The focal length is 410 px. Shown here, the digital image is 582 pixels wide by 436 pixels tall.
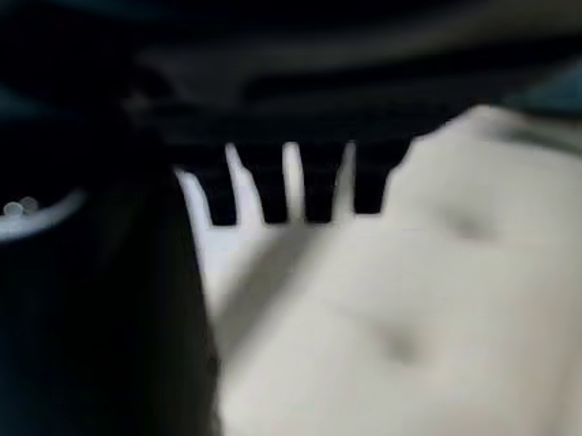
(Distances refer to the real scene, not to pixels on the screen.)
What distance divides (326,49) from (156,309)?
5.2cm

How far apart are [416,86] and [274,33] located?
22 millimetres

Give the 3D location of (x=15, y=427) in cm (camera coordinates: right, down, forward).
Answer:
(-4.6, 3.5, 7.2)

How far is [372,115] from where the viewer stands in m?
0.07

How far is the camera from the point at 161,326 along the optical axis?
0.08 metres

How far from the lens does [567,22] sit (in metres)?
0.05

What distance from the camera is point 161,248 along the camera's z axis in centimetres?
7.6

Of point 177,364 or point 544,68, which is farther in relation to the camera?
point 177,364

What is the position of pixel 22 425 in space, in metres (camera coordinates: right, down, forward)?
(-0.045, 0.035, 0.071)

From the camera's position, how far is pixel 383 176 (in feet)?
0.38

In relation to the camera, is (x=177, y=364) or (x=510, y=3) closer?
(x=510, y=3)

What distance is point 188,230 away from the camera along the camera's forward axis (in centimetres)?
8.5

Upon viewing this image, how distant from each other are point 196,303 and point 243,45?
0.176 feet

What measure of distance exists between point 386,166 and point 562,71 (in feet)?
0.18

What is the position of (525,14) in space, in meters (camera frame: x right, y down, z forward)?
(0.029, -0.026, 0.050)

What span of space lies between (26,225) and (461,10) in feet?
0.22

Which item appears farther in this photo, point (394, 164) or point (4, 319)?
point (394, 164)

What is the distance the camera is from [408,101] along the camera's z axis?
63mm

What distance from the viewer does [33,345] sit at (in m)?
0.07

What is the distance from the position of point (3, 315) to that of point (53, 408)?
1.9 centimetres

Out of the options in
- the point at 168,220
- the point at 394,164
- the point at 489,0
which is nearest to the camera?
the point at 489,0

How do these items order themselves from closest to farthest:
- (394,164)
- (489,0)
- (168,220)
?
1. (489,0)
2. (168,220)
3. (394,164)

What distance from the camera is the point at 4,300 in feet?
0.21
